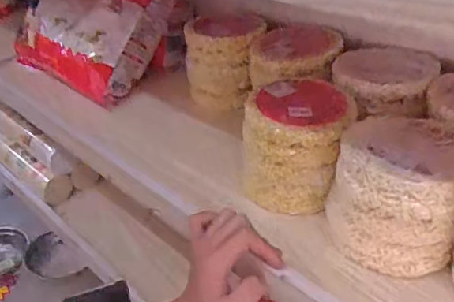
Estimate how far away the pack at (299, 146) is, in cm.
52.3
